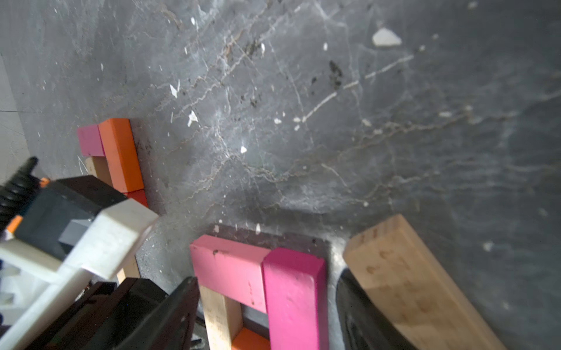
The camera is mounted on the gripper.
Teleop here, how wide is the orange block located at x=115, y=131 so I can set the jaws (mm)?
27 mm
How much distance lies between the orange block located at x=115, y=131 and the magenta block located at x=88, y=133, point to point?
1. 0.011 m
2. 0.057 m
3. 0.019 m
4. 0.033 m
2
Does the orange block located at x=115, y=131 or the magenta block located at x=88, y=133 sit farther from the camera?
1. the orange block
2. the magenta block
2
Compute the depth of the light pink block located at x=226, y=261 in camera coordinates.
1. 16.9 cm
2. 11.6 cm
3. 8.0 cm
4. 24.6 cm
2
